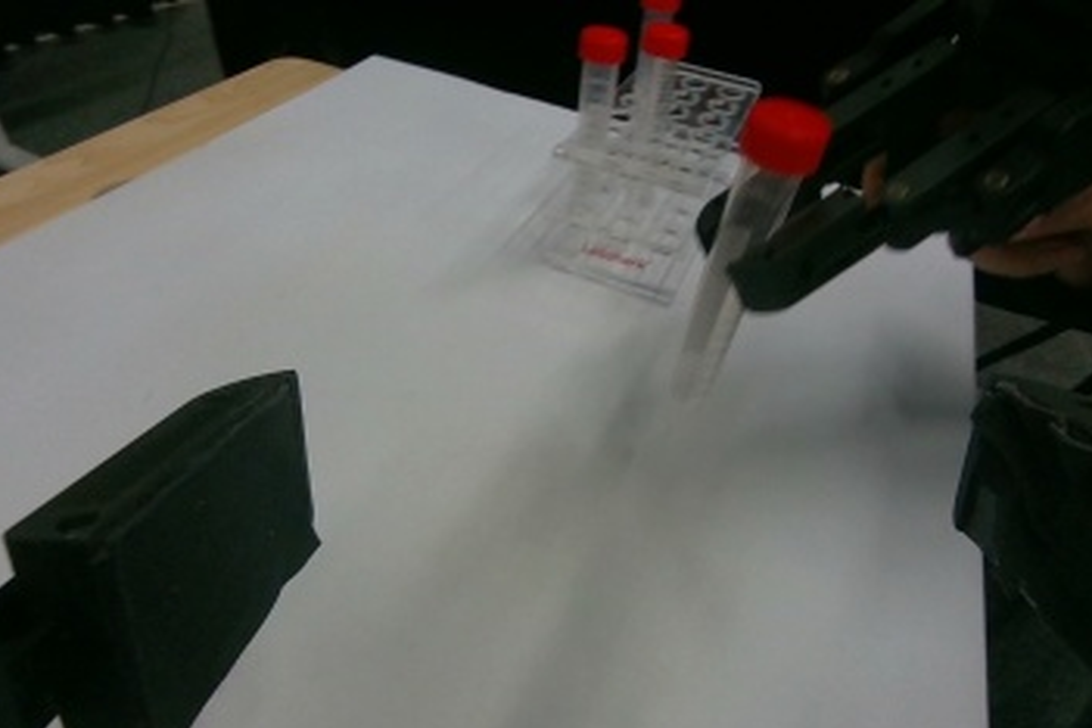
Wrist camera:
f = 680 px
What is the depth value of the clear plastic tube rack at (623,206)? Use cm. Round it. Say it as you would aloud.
Thirty-six centimetres.
